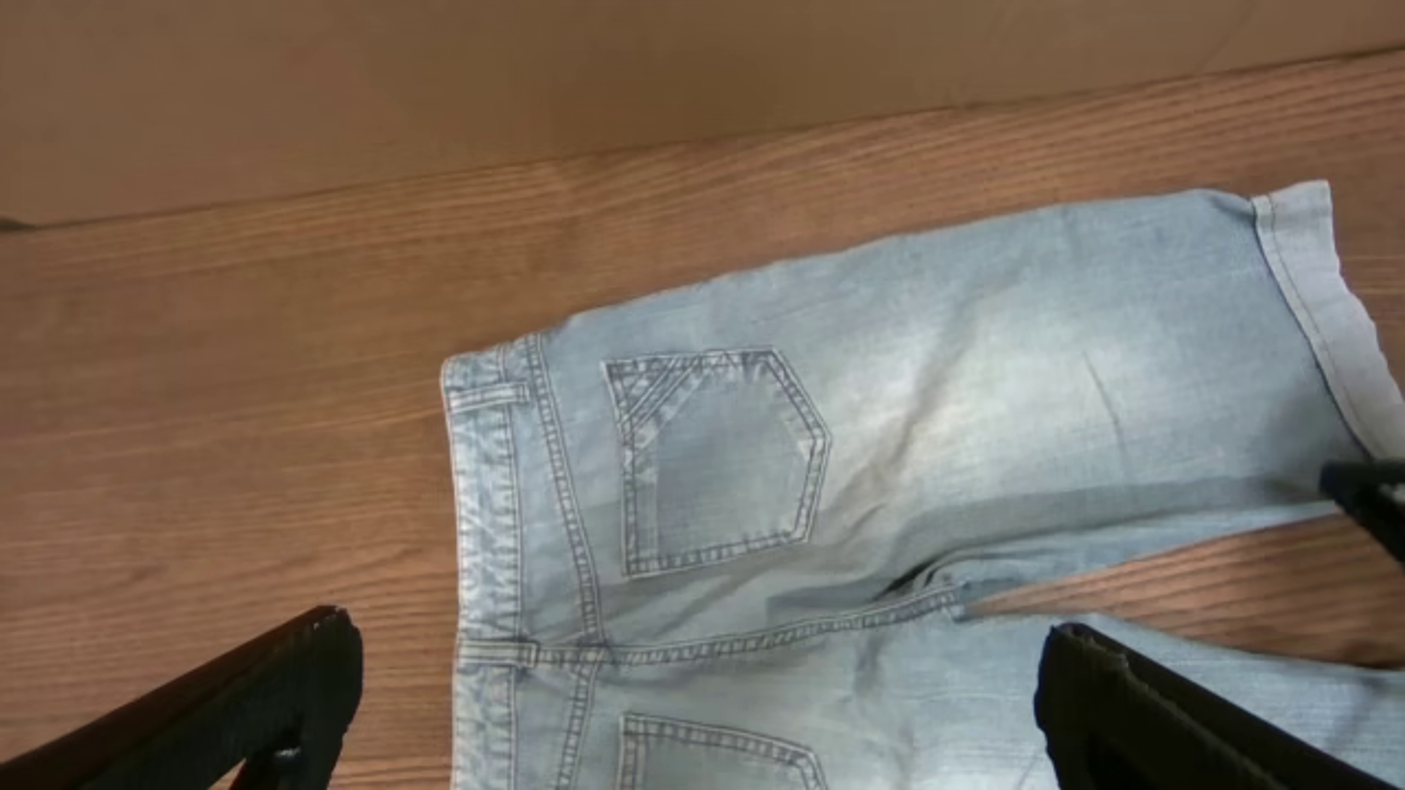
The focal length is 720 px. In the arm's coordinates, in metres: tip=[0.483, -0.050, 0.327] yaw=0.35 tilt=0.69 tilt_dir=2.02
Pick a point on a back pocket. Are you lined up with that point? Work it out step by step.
Back pocket: pixel (725, 435)
Going straight down, the gripper lands at: (752, 585)
Offset right in the image: about -0.016 m
Offset up in the image: about 0.090 m
Image right, in the arm's axes = (cos(yaw), sin(yaw)) = (cos(0.35), sin(0.35)) = (0.939, 0.343)
Image up, in the arm's axes = (-sin(yaw), cos(yaw)) = (-0.343, 0.939)
Move = offset right * image right + offset up * image up = -0.016 * (0.939, 0.343) + 0.090 * (-0.343, 0.939) = (-0.046, 0.079) m
Goal = tip + move = (0.483, -0.050) + (-0.046, 0.079) = (0.437, 0.029) m
Distance to move = sqrt((-0.046)^2 + 0.079^2) = 0.091 m
Lined up (within 0.02 m)? 0.091 >= 0.02, so no
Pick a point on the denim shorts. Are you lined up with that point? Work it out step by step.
Denim shorts: pixel (874, 431)
Going straight down, the gripper lands at: (752, 585)
Offset right in the image: about 0.074 m
Offset up in the image: about 0.091 m
Image right, in the arm's axes = (cos(yaw), sin(yaw)) = (cos(0.35), sin(0.35)) = (0.939, 0.343)
Image up, in the arm's axes = (-sin(yaw), cos(yaw)) = (-0.343, 0.939)
Move = offset right * image right + offset up * image up = 0.074 * (0.939, 0.343) + 0.091 * (-0.343, 0.939) = (0.038, 0.111) m
Goal = tip + move = (0.483, -0.050) + (0.038, 0.111) = (0.521, 0.061) m
Distance to move = sqrt(0.038^2 + 0.111^2) = 0.117 m
Lined up (within 0.02 m)? 0.117 >= 0.02, so no
